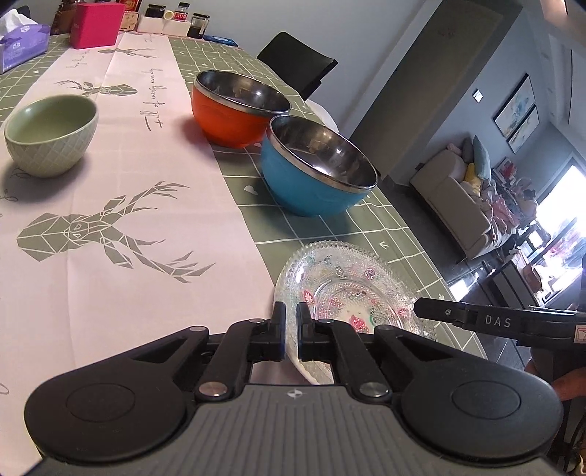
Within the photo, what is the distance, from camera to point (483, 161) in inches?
91.14

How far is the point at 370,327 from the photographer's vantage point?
214 mm

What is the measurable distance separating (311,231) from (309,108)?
421 mm

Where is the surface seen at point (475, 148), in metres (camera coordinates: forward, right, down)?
(2.322, 1.938, -1.027)

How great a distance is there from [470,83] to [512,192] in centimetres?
262.1

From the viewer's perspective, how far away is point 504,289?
2.111m

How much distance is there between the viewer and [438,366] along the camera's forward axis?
2.50 inches

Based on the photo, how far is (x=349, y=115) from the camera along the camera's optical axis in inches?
58.66

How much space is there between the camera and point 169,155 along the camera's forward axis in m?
0.262

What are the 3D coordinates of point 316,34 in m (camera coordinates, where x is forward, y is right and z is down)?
(0.986, 0.106, -0.969)

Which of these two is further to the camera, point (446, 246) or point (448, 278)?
point (446, 246)

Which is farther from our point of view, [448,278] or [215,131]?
[448,278]

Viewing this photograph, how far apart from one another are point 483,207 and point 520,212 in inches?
79.98

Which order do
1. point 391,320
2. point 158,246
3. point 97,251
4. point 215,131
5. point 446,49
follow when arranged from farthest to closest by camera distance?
1. point 446,49
2. point 215,131
3. point 391,320
4. point 158,246
5. point 97,251

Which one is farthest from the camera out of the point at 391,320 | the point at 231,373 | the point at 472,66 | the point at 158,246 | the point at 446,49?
the point at 446,49

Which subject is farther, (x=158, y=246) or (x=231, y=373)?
(x=158, y=246)

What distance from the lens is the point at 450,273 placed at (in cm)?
203.0

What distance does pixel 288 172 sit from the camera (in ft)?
0.780

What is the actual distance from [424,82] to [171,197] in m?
2.639

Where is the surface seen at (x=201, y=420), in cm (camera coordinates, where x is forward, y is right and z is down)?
(4.7, -2.0, 3.8)

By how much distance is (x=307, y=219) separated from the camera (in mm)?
296

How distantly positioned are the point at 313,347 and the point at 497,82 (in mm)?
2987

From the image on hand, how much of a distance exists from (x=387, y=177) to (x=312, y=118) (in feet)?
7.275
